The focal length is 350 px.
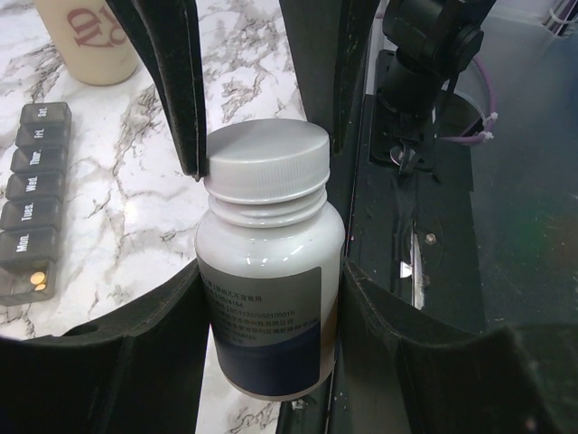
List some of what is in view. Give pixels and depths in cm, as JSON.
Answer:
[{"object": "white pill bottle", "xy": [266, 298], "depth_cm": 10.4}, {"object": "beige bottle", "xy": [90, 36], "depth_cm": 34.2}, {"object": "dark-grey pill organizer", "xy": [32, 199], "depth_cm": 28.8}, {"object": "white cap", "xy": [266, 163], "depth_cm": 9.1}]

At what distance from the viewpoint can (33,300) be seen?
266mm

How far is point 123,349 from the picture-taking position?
0.069m

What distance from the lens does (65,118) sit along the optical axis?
0.338m

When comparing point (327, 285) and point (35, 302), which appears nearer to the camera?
point (327, 285)

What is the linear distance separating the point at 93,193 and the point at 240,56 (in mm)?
251

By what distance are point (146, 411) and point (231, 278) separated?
39mm

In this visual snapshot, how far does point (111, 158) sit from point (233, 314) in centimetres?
29.7

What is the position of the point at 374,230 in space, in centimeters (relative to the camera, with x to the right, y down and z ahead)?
(7.9, 0.8, 33.9)

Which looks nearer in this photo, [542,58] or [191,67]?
[191,67]

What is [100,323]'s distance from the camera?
83mm

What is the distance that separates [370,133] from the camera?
1.312ft

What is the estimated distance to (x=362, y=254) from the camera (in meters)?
0.325

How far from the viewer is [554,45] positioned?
0.541 metres

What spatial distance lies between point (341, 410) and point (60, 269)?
0.246 metres

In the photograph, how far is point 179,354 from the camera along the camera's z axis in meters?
0.101

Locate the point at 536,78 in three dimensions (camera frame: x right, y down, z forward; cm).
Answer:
(34.4, -20.1, 49.2)

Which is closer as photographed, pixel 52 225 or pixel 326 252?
pixel 326 252
